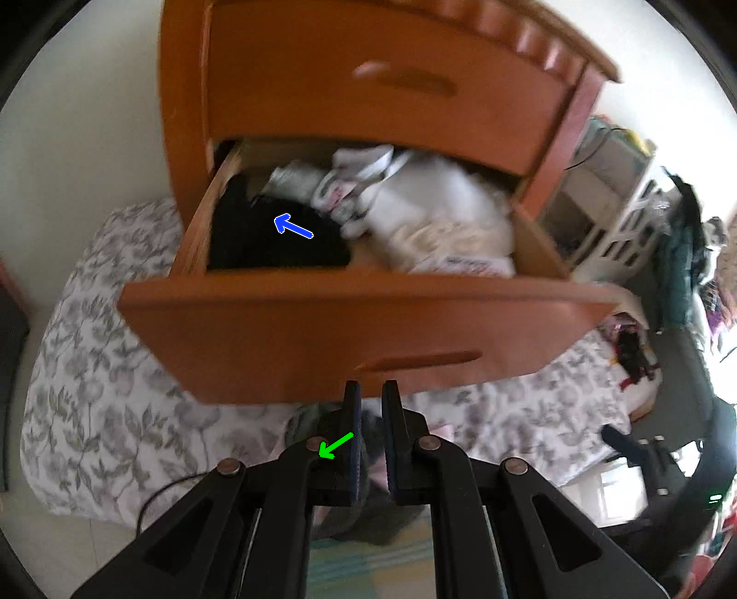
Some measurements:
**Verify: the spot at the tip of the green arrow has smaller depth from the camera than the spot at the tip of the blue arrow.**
Yes.

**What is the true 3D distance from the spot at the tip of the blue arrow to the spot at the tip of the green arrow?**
Approximately 23.1 centimeters.

